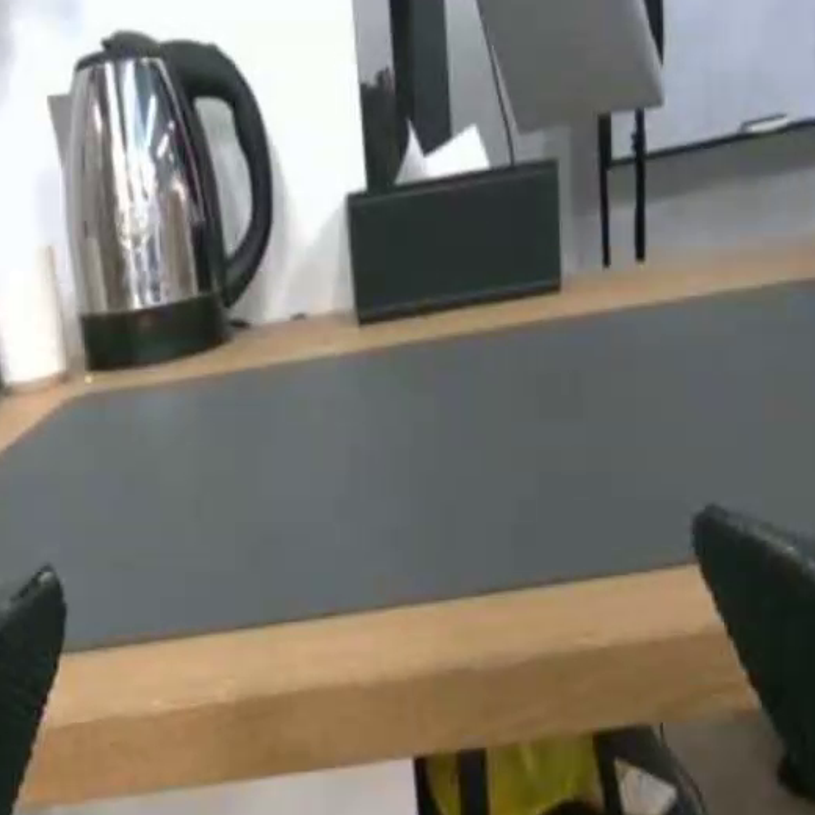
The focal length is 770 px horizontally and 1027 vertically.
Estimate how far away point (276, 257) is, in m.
0.851
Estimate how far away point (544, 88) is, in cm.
190.0
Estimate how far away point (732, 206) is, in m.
2.765
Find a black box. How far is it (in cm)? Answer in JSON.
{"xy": [464, 239], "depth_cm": 72.5}
